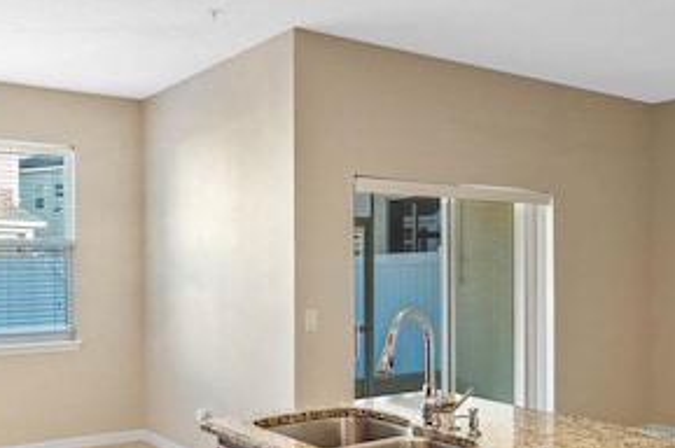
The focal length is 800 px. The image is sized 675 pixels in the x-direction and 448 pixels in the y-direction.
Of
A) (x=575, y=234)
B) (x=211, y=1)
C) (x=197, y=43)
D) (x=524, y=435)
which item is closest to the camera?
(x=524, y=435)

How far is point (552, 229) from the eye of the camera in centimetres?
571

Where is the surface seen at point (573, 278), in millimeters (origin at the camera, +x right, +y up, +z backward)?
(1770, -415, -5862)

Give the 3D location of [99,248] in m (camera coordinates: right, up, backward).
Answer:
(-1.82, -0.20, -6.21)

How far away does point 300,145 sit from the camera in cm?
446

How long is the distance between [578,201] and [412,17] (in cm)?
232

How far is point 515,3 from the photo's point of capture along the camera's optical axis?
4042 millimetres

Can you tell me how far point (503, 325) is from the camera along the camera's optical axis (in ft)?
18.7

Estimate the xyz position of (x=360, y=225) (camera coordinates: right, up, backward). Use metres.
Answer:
(0.15, -0.01, -4.89)

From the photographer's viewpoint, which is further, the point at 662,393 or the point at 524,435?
the point at 662,393

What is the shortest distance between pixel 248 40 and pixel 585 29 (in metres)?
1.92

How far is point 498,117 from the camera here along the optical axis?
540 cm

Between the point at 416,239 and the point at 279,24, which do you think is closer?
the point at 279,24

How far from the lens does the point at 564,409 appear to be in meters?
5.72

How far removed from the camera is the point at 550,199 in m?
5.68

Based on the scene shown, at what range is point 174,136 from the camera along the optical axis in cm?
590

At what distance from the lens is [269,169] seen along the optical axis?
4.66 metres

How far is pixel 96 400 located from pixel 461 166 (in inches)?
130

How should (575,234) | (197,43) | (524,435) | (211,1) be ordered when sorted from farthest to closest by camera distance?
(575,234) > (197,43) > (211,1) > (524,435)

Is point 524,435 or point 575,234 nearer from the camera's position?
point 524,435

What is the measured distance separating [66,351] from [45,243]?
816 millimetres

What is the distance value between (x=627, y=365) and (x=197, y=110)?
12.5ft

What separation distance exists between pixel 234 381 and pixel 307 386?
0.77m
